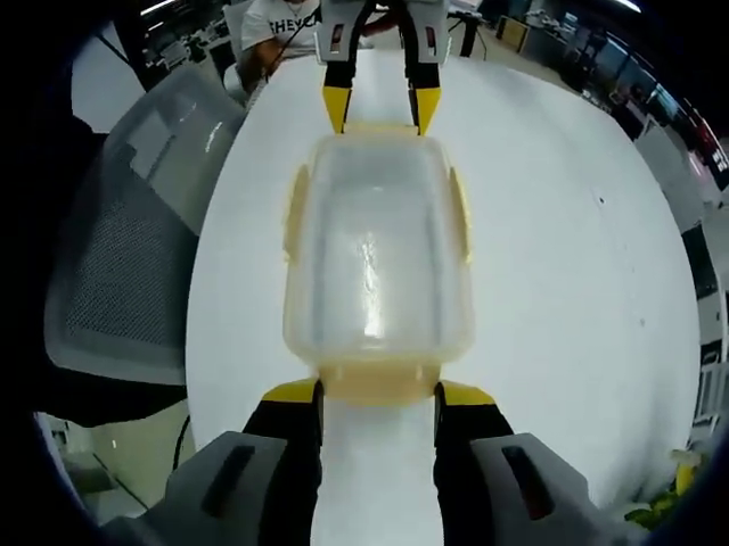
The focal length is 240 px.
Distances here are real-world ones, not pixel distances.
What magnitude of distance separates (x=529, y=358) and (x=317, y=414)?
0.650ft

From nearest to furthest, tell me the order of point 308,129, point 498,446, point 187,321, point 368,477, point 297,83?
1. point 498,446
2. point 368,477
3. point 187,321
4. point 308,129
5. point 297,83

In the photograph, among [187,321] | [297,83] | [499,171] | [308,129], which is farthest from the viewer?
[297,83]

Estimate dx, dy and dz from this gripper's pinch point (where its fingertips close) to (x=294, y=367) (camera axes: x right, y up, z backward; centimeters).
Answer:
(-7.8, -2.2, -5.9)

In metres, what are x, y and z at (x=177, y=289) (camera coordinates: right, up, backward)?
(-0.239, -0.015, -0.222)

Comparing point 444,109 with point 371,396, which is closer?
point 371,396

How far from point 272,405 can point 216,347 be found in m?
0.159

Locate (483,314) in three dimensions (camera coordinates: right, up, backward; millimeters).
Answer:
(98, -34, -199)

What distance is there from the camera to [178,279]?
0.746ft

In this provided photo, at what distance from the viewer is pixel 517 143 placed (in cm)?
27.5

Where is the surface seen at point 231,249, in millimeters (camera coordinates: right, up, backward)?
(-150, 29, -223)

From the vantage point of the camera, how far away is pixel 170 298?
0.210 metres

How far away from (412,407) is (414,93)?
0.252m

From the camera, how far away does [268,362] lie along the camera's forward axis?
0.188m

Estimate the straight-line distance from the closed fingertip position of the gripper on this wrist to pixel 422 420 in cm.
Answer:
8.2

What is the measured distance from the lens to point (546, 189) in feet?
0.811

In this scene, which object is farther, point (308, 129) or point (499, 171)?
point (308, 129)

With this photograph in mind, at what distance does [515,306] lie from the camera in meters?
0.200

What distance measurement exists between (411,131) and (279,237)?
0.523ft

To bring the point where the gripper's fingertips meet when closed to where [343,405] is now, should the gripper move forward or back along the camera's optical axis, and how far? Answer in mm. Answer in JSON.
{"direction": "forward", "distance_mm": 49}

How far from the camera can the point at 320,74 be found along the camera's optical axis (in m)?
0.348

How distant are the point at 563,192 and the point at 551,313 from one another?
185mm

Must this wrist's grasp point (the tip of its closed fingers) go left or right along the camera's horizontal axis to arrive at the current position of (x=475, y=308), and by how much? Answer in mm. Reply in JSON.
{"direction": "right", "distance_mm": 79}

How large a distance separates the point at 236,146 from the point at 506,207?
14.82 inches

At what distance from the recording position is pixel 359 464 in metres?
0.159

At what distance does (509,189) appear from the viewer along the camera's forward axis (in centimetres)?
24.4

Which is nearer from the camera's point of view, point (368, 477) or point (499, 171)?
point (368, 477)
